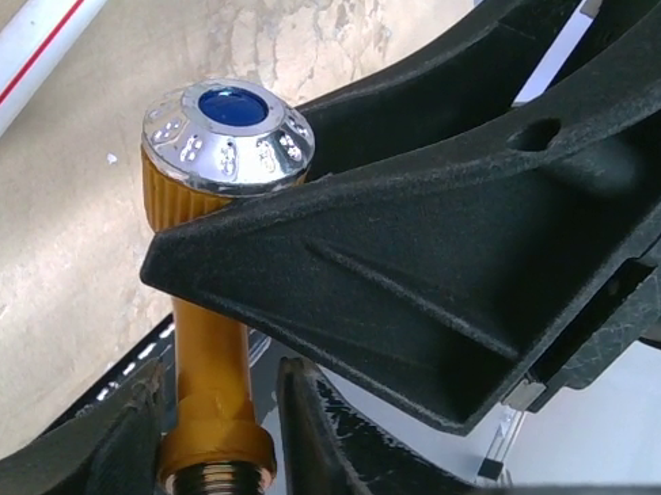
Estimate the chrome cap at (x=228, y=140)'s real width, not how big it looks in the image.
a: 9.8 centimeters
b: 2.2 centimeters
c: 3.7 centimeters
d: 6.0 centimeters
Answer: c
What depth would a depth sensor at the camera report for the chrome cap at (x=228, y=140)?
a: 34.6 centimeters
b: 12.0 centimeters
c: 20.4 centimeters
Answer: b
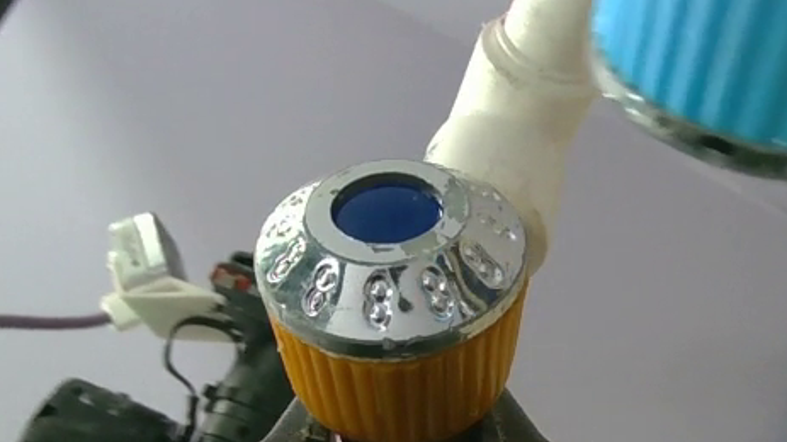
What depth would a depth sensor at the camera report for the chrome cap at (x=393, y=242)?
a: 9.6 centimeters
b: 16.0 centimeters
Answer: a
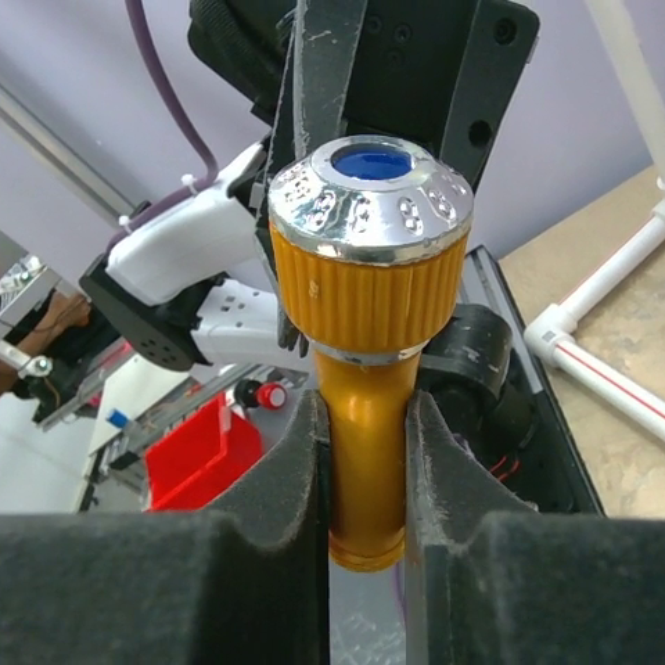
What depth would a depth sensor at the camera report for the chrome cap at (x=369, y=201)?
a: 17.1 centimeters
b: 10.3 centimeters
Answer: b
